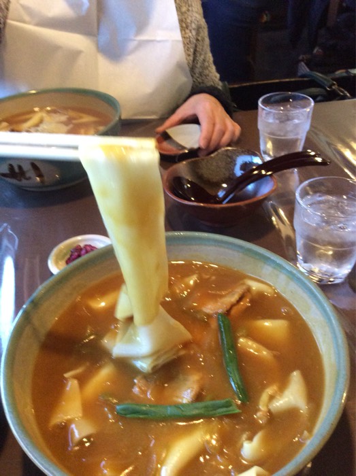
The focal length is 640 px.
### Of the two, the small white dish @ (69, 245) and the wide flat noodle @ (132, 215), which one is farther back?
The small white dish lies farther out.

